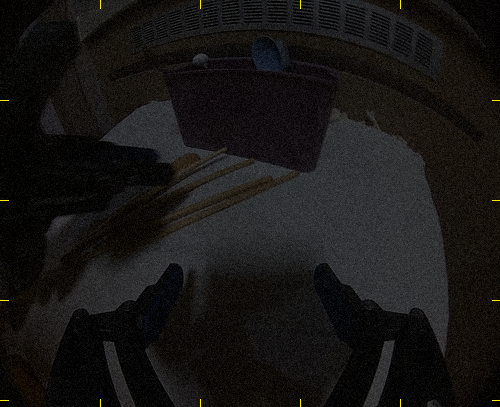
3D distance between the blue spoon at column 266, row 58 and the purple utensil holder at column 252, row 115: 86 mm
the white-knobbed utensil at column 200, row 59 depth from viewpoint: 183 mm
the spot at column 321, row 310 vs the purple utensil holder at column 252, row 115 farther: The purple utensil holder at column 252, row 115
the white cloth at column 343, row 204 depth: 175 mm
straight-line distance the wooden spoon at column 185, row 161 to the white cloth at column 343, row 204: 179 mm
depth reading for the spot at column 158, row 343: 105 mm
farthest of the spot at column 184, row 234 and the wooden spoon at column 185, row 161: The wooden spoon at column 185, row 161
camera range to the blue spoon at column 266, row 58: 170 mm
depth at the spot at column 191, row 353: 103 mm
